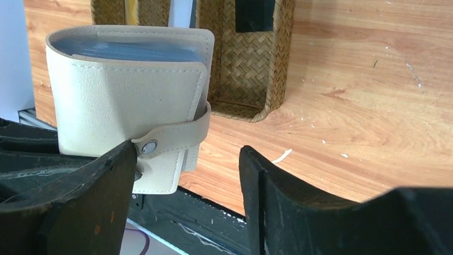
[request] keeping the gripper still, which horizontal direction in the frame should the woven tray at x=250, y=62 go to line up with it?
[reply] left
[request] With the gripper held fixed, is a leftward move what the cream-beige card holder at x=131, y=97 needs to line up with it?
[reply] no
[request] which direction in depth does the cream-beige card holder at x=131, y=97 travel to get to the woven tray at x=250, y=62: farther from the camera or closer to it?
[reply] farther
